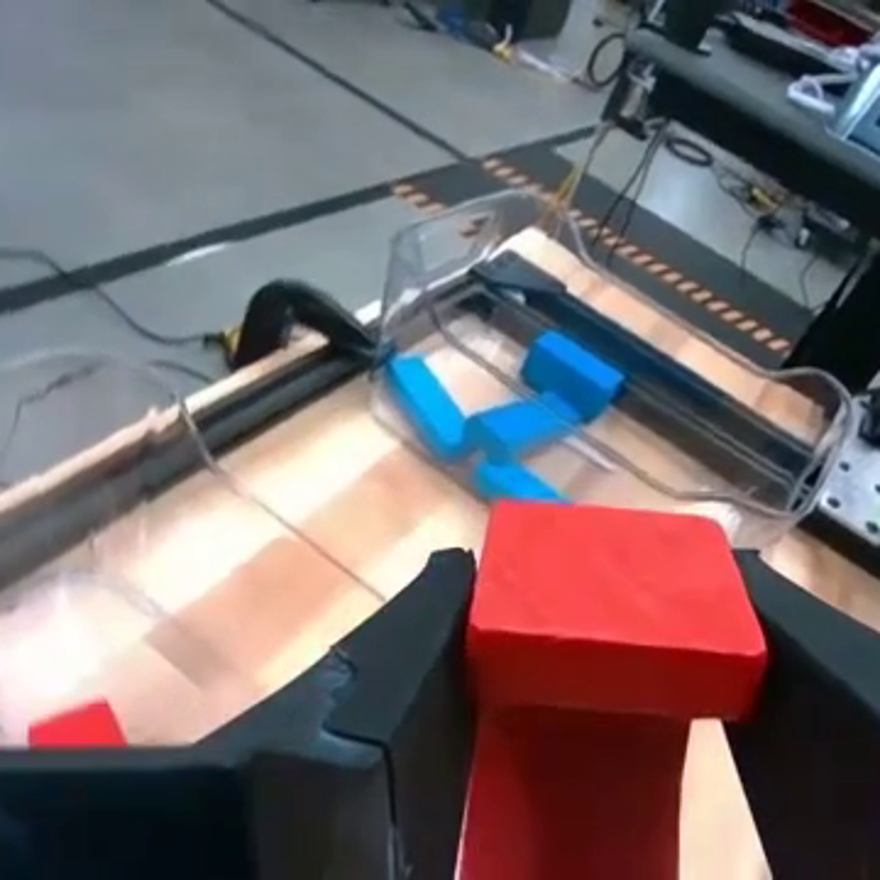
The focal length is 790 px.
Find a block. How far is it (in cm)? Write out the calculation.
Position in the image: (614, 614)
Edges: (471, 690), (756, 699)
Apparent span = sqrt((756 - 471)^2 + (699 - 690)^2) = 285 px
Physical span ≈ 3.0 cm
Depth = focal length * physical span / apparent span = 790 * 3.0 / 285 = 8.3 cm
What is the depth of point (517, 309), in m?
0.581
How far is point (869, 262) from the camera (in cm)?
84.9
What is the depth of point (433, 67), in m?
3.723
